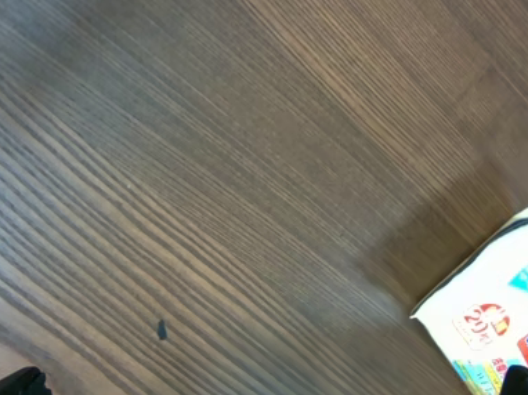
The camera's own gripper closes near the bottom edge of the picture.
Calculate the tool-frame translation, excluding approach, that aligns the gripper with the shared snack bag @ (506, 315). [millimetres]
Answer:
It's 174 millimetres to the right and 131 millimetres down in the gripper's frame.
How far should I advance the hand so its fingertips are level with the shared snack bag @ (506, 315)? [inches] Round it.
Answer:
Still 8 inches.
